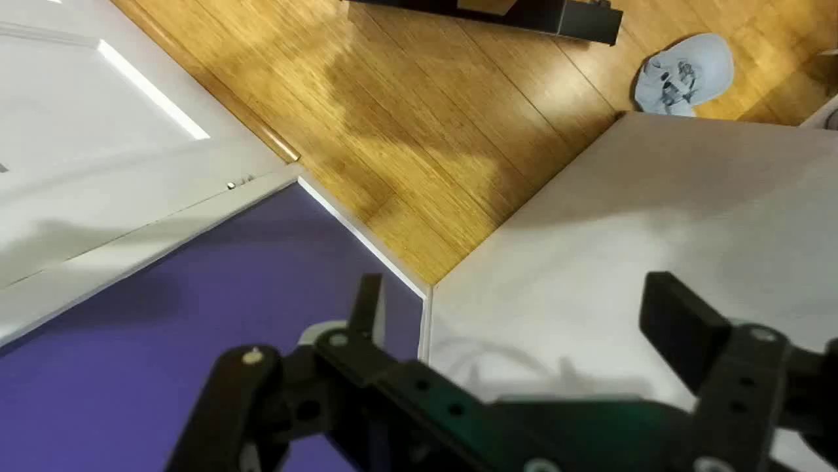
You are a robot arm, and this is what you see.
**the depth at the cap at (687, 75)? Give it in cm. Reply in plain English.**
Measured from the camera, the cap at (687, 75) is 86.8 cm away.

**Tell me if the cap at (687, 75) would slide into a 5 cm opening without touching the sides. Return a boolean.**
false

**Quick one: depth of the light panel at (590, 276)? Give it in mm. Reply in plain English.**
From the lens, the light panel at (590, 276) is about 645 mm away.

